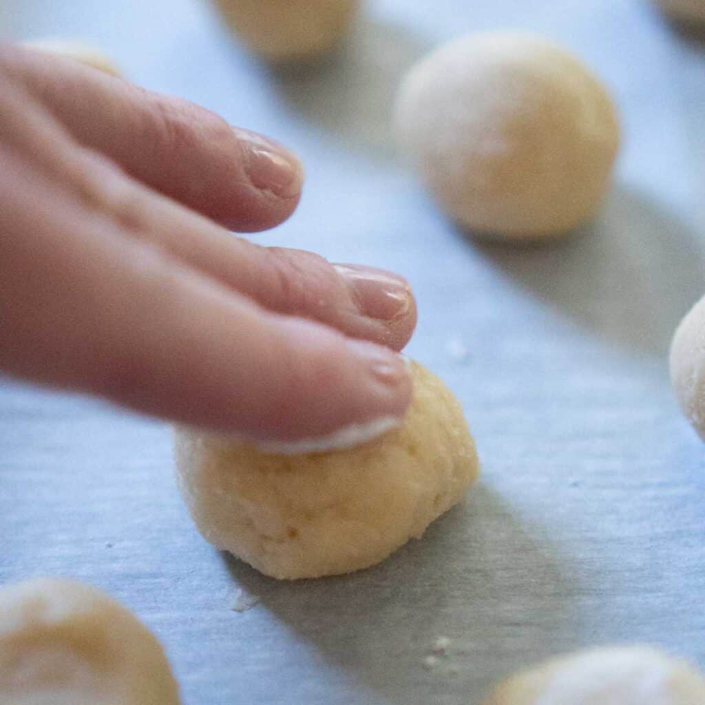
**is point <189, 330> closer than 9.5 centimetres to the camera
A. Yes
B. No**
B

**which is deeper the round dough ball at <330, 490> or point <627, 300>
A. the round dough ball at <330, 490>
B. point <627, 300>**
B

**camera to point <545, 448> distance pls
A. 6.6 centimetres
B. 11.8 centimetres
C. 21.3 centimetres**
C

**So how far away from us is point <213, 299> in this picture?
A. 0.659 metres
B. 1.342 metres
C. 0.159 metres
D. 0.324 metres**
C

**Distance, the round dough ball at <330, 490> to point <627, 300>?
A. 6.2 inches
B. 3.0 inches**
B

